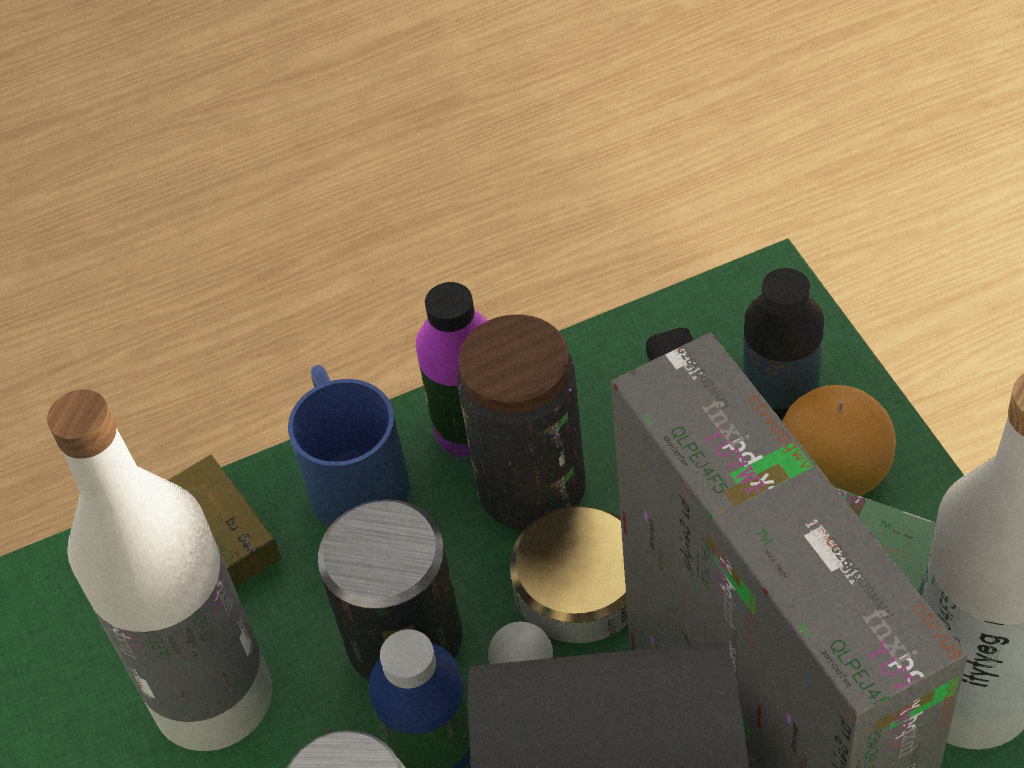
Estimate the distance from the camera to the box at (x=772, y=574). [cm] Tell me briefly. The box at (x=772, y=574) is at a depth of 81.6 cm.
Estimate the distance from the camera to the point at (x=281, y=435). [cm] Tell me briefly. The point at (x=281, y=435) is at a depth of 201.2 cm.
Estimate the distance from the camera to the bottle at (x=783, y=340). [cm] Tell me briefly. The bottle at (x=783, y=340) is at a depth of 114.0 cm.
